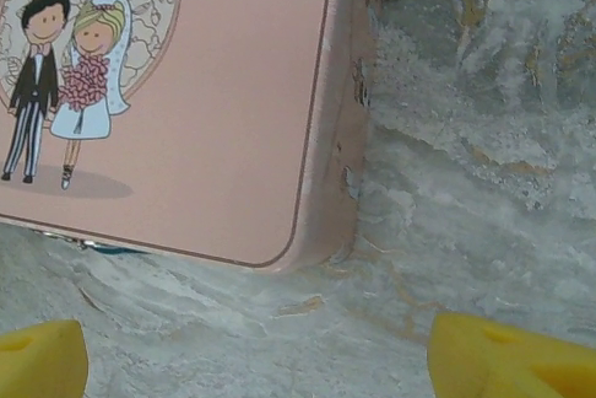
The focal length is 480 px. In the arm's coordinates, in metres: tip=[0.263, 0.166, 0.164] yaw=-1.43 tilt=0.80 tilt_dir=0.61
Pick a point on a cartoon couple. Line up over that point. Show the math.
Cartoon couple: pixel (41, 82)
Spot straight below the gripper: (391, 305)
Error right in the image ≈ -0.139 m
Error up in the image ≈ 0.104 m
Image right, in the arm's axes = (cos(yaw), sin(yaw)) = (cos(-1.43), sin(-1.43)) = (0.140, -0.990)
Image up, in the arm's axes = (-sin(yaw), cos(yaw)) = (0.990, 0.140)
Move = error right · image right + error up · image up = -0.139 · (0.140, -0.990) + 0.104 · (0.990, 0.140) = (0.083, 0.152) m
New position = tip + move = (0.263, 0.166) + (0.083, 0.152) = (0.346, 0.318) m
Distance to move = √(0.083² + 0.152²) = 0.173 m
Already lined up (within 0.02 m)? 0.173 ≥ 0.02, so no
